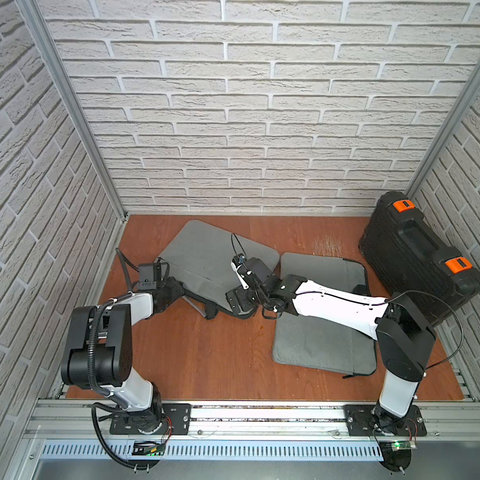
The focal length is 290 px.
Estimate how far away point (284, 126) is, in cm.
97.2
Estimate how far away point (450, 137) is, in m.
0.955
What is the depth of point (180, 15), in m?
0.730
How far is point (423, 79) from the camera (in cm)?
85.5
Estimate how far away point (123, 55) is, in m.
0.807
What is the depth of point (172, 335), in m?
0.906
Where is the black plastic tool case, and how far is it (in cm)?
(400, 248), 87.7 cm
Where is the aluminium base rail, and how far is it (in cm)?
(213, 420), 76.5 cm
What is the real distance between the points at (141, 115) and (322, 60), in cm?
57.8
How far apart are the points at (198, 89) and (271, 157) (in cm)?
34.0
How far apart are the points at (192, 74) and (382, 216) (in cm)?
72.1
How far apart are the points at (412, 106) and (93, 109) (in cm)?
101.4
